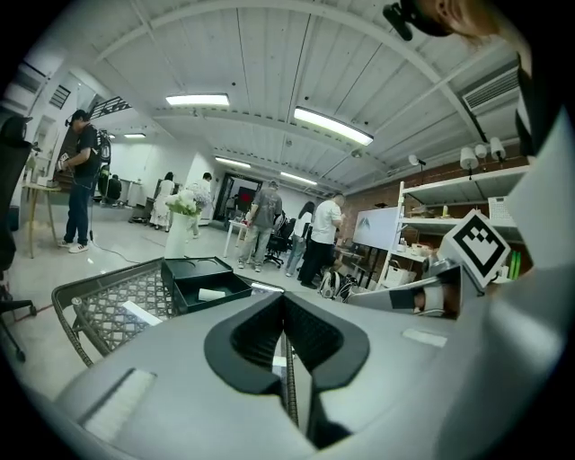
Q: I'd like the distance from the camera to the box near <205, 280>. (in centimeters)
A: It's roughly 42.3 cm from the lens.
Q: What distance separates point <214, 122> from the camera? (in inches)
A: Depth: 100.2 in.
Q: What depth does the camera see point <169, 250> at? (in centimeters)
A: The camera is 48.5 cm from point <169, 250>.
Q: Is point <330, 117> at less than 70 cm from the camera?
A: nope
